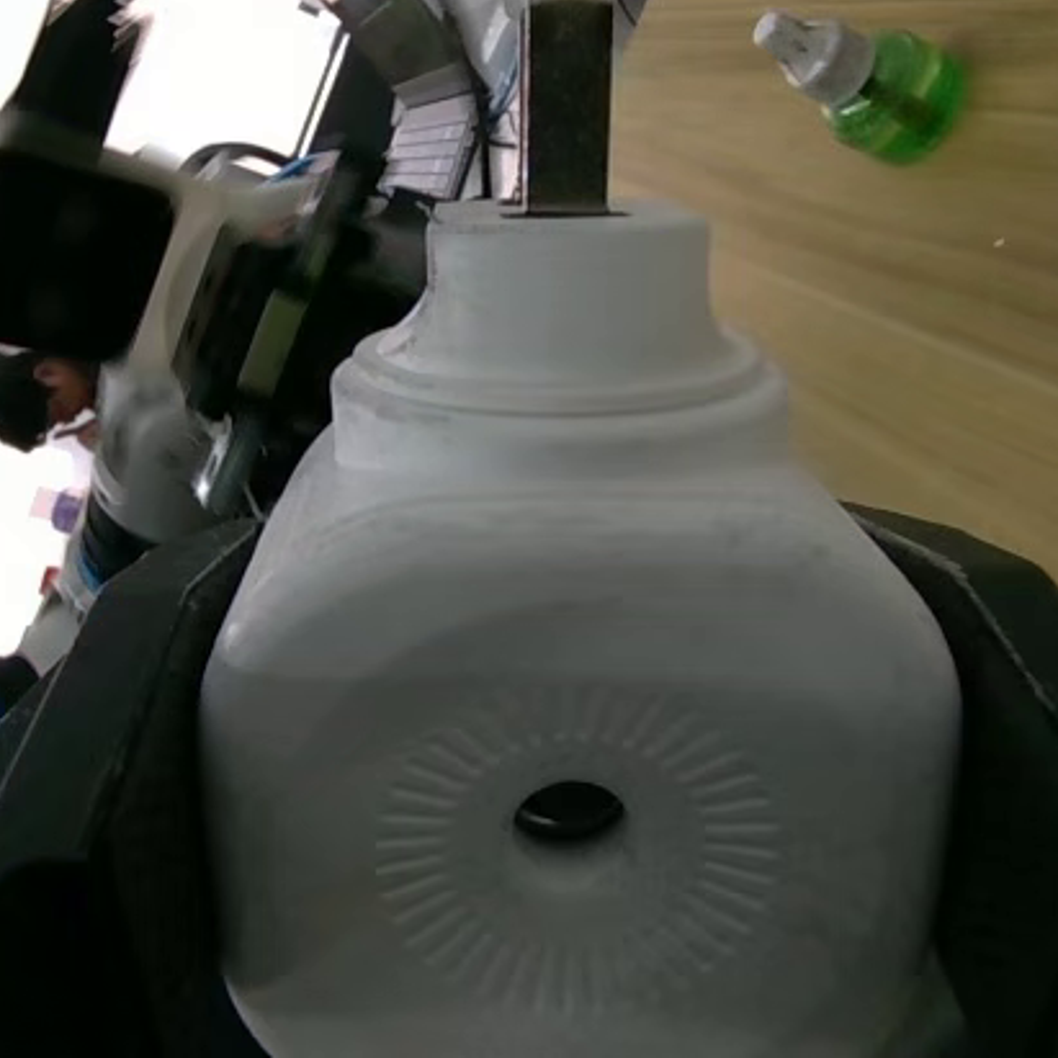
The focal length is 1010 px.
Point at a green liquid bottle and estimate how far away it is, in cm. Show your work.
Position in the image: (889, 91)
Endpoints: (756, 34), (954, 122)
Span in pixels = √((954 - 756)² + (122 - 34)²) = 217 px
True span ≈ 8.1 cm
Distance from the camera = focal length × true span / span in pixels = 1010 × 8.1 / 217 = 37.7 cm
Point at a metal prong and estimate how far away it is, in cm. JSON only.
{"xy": [570, 16], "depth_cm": 7.4}
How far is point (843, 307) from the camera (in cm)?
39.4
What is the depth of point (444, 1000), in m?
0.078
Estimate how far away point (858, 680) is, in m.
0.068
